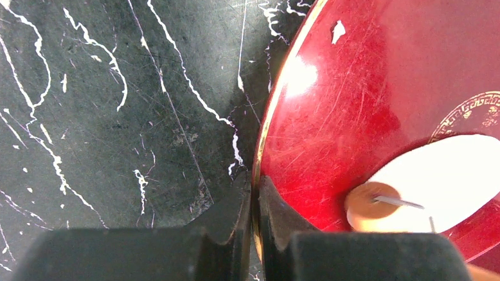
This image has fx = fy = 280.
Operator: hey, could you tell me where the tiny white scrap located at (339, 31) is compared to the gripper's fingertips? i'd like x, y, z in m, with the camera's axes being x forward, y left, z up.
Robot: (-0.028, -0.038, 0.069)
